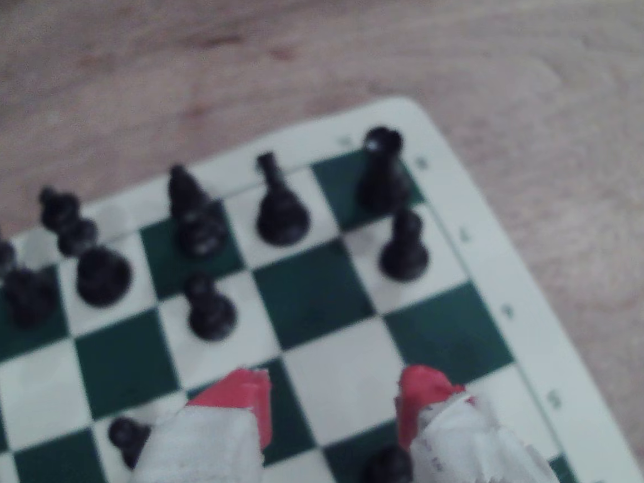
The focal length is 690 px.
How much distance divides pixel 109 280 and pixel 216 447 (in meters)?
0.172

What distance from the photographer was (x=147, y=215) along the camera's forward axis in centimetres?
28.1

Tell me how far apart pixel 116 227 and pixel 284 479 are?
12.8 centimetres

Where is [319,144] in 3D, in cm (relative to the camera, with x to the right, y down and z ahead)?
(-0.1, -4.2, 29.4)

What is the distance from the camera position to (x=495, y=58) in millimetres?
318

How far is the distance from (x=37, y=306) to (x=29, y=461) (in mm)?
64

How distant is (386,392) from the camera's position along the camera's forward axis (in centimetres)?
23.2

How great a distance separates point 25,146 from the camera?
0.311 meters

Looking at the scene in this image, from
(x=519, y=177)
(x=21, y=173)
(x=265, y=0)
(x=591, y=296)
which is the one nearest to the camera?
(x=591, y=296)

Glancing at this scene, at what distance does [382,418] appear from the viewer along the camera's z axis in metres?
0.227

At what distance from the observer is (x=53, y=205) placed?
22.0cm

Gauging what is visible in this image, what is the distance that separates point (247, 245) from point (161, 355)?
0.182ft

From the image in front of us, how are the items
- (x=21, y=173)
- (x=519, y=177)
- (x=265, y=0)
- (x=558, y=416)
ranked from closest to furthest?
(x=558, y=416) → (x=519, y=177) → (x=21, y=173) → (x=265, y=0)

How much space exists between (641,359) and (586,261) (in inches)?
1.83

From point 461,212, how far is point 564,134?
0.068m

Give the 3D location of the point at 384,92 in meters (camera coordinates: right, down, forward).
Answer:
(0.029, -0.069, 0.310)

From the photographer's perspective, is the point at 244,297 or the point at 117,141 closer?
the point at 244,297

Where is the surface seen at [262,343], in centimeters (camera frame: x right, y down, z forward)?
(-2.1, 3.7, 24.6)

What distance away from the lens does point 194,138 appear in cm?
30.3

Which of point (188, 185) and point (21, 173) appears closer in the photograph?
point (188, 185)

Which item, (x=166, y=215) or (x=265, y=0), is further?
(x=265, y=0)

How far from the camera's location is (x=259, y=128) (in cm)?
30.3

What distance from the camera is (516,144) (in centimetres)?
28.8
